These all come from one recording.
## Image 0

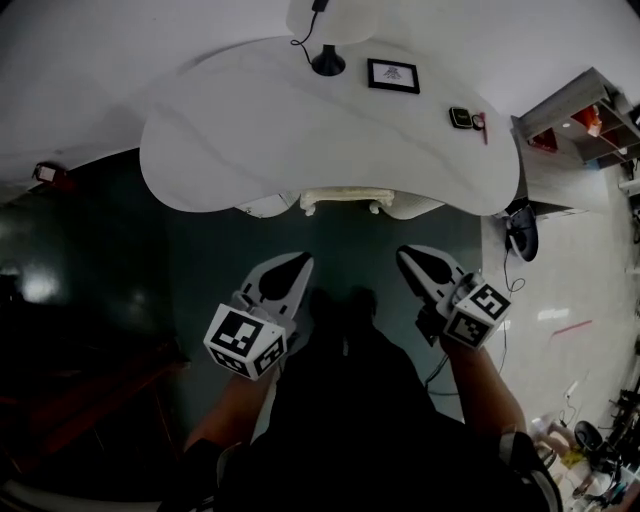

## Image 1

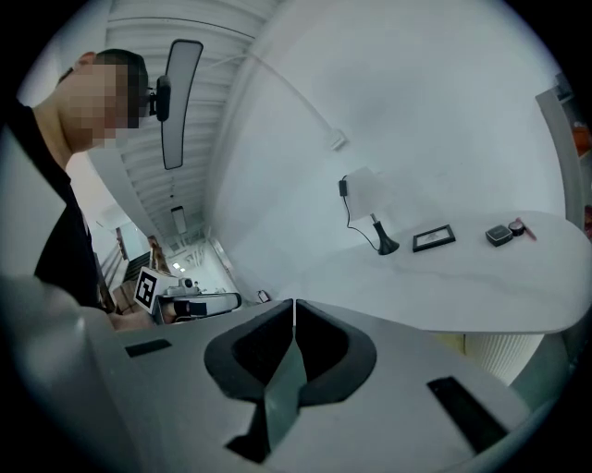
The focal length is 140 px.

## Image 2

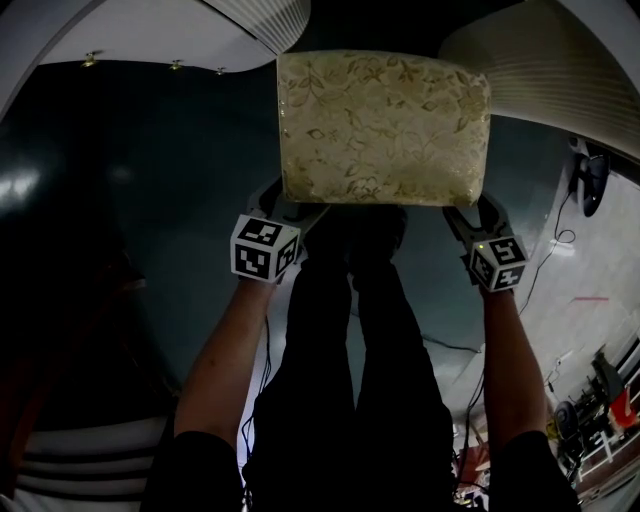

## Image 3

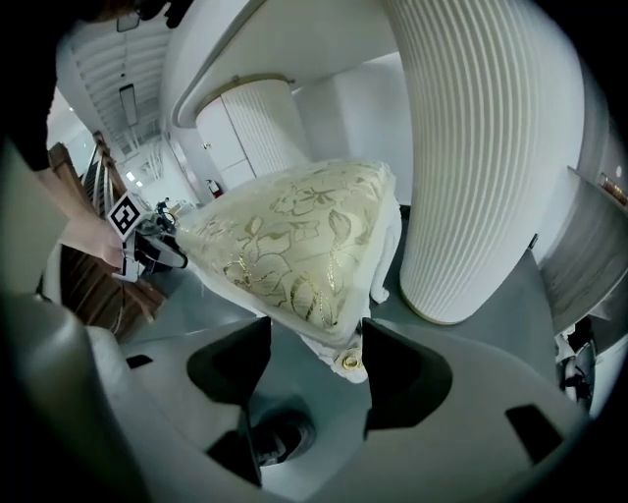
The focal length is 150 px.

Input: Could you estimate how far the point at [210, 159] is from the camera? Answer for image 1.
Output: The depth is 173.7 centimeters.
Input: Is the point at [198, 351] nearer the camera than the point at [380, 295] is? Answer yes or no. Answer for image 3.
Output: Yes.
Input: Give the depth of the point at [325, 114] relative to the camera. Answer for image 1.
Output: I'd say 60.5 centimeters.
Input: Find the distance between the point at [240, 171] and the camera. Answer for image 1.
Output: It's about 134.8 centimeters away.
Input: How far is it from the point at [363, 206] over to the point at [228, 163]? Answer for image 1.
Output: About 161.2 centimeters, straight-line.
